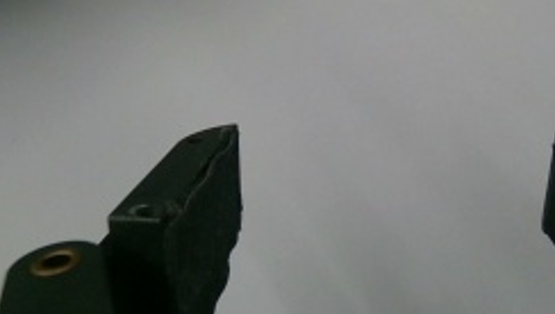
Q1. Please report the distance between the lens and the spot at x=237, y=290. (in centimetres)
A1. 19.4 centimetres

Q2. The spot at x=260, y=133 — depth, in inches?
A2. 9.3 inches

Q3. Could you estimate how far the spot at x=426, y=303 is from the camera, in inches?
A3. 6.9 inches

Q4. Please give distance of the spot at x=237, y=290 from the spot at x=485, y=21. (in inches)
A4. 7.2 inches

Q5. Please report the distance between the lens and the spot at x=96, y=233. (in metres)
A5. 0.224 metres

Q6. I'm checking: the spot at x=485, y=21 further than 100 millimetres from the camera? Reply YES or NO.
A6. YES

